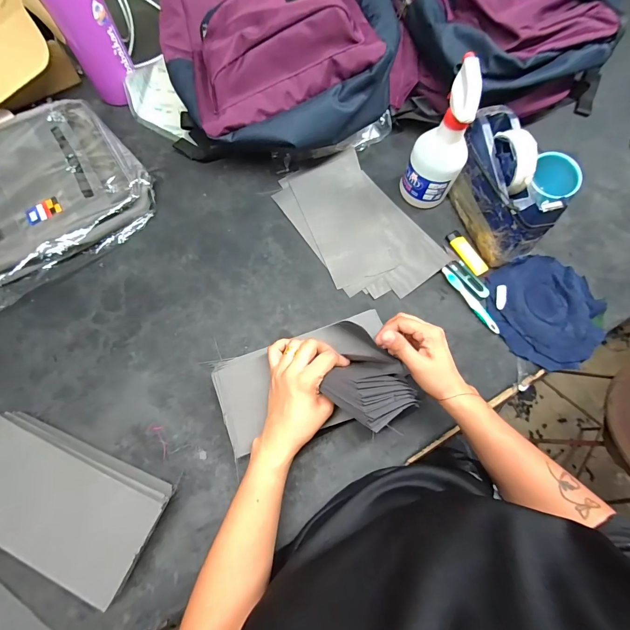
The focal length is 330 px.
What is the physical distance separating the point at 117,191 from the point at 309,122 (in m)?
0.303

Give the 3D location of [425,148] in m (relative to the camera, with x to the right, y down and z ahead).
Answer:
(0.162, -0.244, 0.477)

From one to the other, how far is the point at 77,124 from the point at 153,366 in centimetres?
40.9

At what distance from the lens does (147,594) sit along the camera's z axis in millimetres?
365

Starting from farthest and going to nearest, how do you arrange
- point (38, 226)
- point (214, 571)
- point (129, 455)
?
point (38, 226), point (129, 455), point (214, 571)

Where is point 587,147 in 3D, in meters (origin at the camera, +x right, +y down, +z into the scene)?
(0.509, -0.312, 0.607)

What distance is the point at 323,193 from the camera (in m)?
0.543

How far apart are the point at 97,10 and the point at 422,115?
0.532 meters

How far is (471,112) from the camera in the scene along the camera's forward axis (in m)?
0.391

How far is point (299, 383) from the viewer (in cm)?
33.9

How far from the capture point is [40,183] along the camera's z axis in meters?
0.485

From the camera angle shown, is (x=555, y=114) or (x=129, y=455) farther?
(x=555, y=114)

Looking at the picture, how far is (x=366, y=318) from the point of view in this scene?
1.494 feet

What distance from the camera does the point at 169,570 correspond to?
374 mm

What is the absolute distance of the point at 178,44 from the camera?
0.550 m

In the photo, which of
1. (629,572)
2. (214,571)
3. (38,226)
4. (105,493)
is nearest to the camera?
(629,572)

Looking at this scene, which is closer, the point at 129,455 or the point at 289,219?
the point at 129,455

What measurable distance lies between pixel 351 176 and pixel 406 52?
24.5 centimetres

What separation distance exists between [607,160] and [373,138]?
43.2cm

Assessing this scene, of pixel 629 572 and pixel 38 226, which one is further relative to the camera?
pixel 38 226

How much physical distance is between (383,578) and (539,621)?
0.088 metres

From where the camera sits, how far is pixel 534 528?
207 mm

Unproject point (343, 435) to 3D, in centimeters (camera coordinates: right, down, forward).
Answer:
(3.7, 15.8, 42.6)
